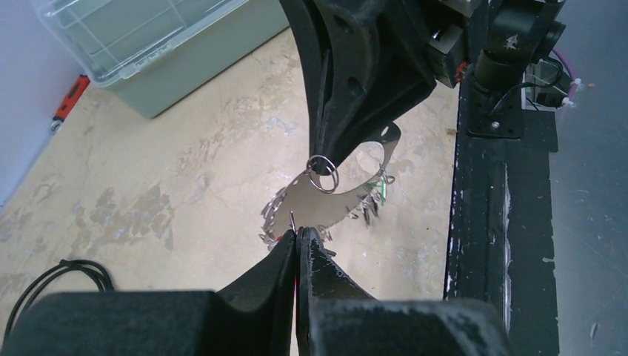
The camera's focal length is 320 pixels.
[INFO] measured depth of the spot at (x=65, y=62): 63.4 centimeters.
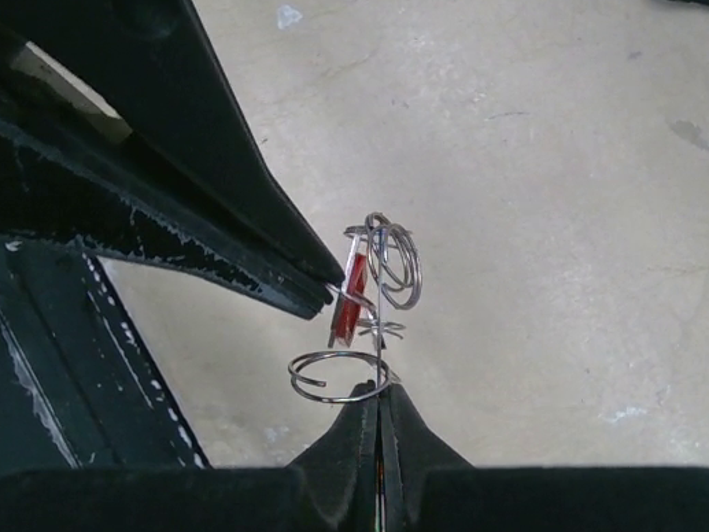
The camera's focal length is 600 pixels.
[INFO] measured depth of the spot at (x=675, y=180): 37.9 centimeters.
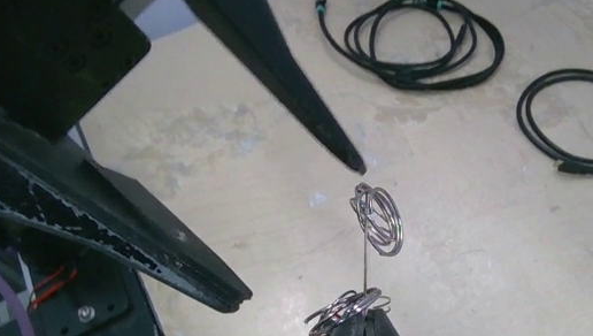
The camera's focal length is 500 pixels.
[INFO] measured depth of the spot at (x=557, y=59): 58.0 centimeters.
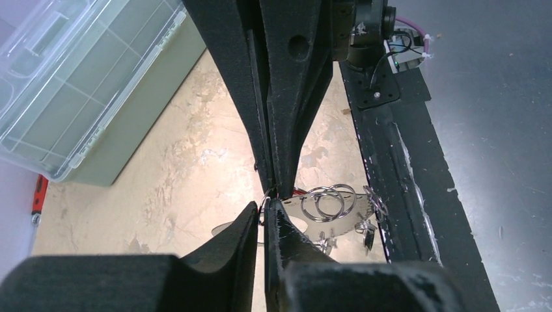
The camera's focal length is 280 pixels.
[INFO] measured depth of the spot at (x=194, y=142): 56.1 centimeters.
